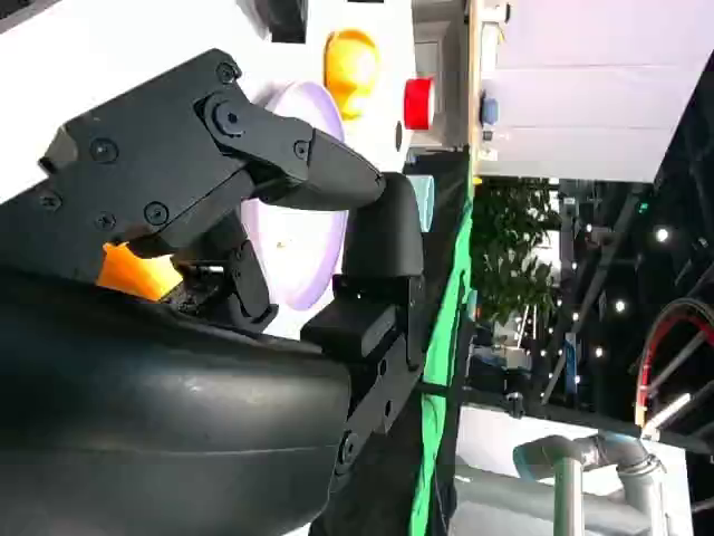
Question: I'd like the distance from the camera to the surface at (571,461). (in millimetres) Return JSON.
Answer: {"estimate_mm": 1272}

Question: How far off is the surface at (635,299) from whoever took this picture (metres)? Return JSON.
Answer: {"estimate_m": 4.667}

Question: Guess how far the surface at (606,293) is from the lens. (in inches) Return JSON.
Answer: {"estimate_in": 188.8}

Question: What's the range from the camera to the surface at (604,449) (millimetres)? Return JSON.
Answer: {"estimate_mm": 1502}

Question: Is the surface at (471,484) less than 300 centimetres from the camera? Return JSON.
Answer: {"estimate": true}

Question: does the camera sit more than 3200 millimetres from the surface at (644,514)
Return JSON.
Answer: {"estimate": false}

